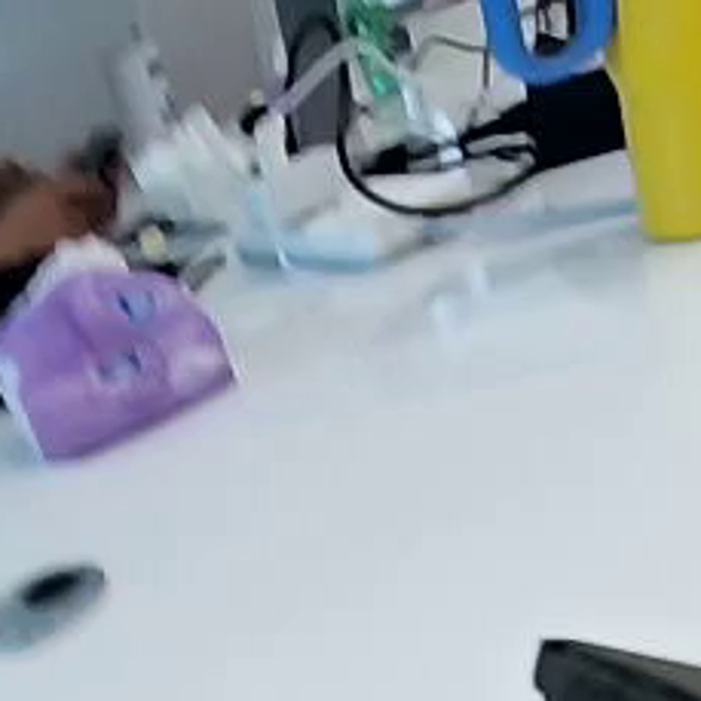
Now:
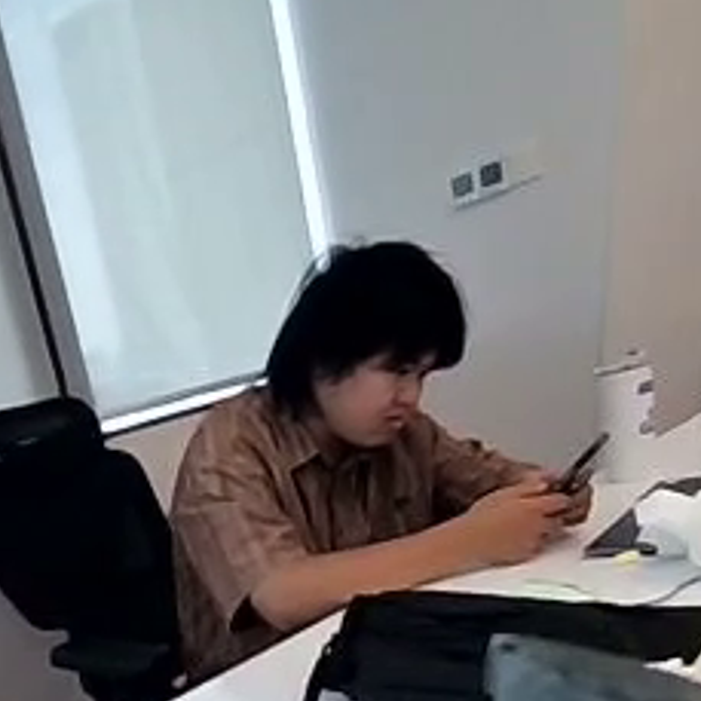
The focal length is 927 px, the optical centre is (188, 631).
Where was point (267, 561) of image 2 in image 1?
out of view
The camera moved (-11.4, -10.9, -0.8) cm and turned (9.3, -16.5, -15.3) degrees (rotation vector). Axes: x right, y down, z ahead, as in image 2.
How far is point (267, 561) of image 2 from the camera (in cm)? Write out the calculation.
Match in image 1: out of view, so can't triangulate
Depth by eye ≈ 92.3 cm
